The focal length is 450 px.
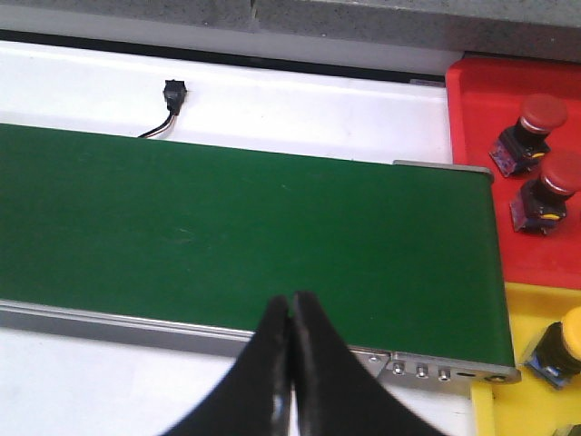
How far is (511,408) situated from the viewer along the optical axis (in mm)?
325

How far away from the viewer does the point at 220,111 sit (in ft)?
1.577

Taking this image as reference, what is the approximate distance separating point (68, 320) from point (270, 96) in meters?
0.302

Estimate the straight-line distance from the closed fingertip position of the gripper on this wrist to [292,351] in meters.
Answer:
0.027

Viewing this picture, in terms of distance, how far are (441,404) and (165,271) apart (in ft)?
0.726

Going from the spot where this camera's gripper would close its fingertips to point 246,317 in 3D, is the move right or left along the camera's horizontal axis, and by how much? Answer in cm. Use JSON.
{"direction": "left", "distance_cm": 3.0}

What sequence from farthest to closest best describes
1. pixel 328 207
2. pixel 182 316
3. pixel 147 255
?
pixel 328 207 → pixel 147 255 → pixel 182 316

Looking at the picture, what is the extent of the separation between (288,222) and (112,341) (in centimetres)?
16.6

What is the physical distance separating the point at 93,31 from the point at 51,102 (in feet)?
0.326

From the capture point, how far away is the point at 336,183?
0.347 meters

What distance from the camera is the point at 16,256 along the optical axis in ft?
1.031

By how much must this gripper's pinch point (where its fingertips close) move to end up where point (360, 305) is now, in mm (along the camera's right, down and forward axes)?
(45, 33, 180)

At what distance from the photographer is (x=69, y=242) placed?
32.0 centimetres

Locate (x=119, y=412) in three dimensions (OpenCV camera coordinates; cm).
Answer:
(-12.1, 14.8, 32.5)

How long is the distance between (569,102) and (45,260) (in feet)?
1.701

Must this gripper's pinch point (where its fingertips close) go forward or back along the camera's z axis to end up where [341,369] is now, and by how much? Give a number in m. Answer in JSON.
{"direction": "back", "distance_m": 0.038}

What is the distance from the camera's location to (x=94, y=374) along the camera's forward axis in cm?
33.9

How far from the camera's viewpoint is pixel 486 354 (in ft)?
0.918

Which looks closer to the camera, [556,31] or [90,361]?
[90,361]

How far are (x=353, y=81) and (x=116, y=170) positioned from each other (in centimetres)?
28.2

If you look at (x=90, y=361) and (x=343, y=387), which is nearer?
(x=343, y=387)

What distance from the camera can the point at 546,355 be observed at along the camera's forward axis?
0.313m

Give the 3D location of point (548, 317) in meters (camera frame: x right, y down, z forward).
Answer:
(0.206, 0.087, 0.356)

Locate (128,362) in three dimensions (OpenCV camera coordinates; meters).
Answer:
(-0.122, 0.119, 0.344)

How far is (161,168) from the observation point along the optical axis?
0.354 m

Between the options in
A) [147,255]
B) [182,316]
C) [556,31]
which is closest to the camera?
[182,316]

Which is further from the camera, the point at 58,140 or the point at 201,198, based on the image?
the point at 58,140
